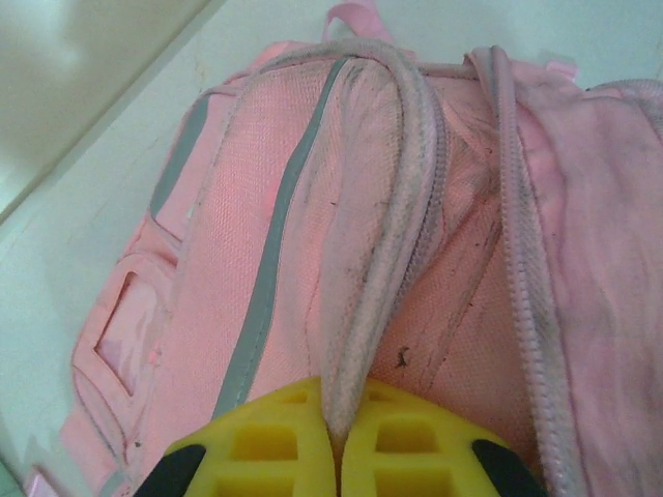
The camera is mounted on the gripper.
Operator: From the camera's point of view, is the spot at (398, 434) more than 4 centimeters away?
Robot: Yes.
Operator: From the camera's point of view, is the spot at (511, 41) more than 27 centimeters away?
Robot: Yes.
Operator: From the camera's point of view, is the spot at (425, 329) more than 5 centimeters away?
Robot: Yes.
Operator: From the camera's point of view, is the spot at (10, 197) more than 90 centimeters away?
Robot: No.
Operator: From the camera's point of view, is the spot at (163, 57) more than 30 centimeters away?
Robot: Yes.
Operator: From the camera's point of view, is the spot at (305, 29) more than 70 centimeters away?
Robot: No.
